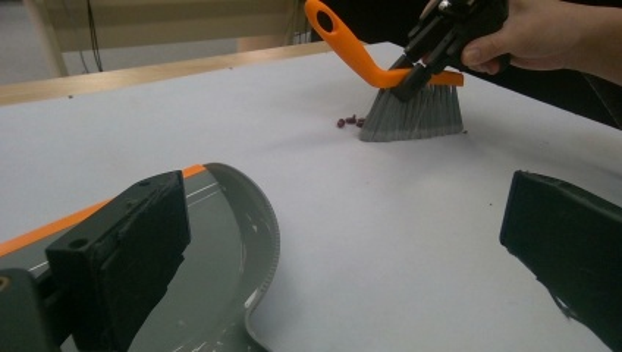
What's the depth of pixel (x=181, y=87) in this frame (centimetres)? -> I'd say 39.7 centimetres.
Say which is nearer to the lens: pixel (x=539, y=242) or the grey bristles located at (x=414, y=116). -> Pixel (x=539, y=242) sits closer.
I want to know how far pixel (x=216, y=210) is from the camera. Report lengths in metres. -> Somewhere near 0.239 metres.
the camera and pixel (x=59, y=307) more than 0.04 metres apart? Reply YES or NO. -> YES
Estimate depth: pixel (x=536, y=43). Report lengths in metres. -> Close to 0.311 metres.
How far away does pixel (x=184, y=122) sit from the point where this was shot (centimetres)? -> About 33.4 centimetres.
